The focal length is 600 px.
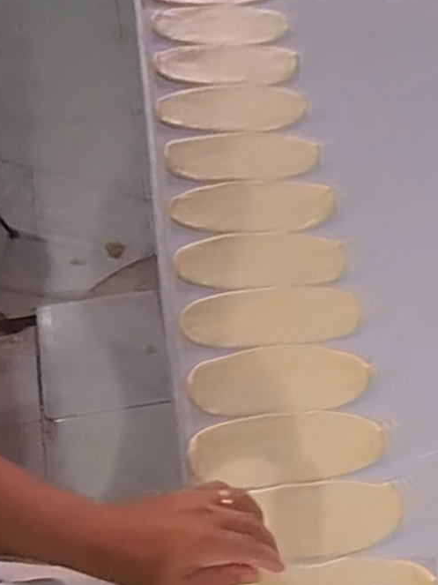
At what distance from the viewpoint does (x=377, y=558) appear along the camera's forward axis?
53.3cm

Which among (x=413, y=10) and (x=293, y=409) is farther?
(x=413, y=10)

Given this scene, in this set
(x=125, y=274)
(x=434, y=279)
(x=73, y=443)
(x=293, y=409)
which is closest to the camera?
(x=293, y=409)

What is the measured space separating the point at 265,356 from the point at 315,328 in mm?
65

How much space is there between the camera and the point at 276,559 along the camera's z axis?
1.507 ft

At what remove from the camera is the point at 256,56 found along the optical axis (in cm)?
85.9

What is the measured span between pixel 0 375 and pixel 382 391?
108.5 cm

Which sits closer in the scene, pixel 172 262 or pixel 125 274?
pixel 172 262

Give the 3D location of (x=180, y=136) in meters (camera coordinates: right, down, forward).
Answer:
(-0.045, -0.189, 0.791)

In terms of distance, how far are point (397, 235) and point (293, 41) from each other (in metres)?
0.34

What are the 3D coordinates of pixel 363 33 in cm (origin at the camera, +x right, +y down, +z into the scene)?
(19.8, -34.2, 84.9)

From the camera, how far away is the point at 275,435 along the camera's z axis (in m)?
0.60

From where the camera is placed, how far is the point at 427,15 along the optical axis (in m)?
0.84

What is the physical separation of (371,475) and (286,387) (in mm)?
127

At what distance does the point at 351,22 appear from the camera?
867 millimetres

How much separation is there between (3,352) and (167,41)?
91.5 centimetres

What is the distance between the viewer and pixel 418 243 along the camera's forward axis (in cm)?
69.8

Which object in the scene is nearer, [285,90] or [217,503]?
[217,503]

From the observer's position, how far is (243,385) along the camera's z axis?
0.63 meters

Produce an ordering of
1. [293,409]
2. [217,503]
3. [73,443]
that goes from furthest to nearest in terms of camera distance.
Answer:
[73,443] > [293,409] > [217,503]

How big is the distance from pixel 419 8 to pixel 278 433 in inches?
24.51

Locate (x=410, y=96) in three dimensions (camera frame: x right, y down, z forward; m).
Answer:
(0.244, -0.243, 0.780)

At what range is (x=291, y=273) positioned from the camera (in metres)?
0.70
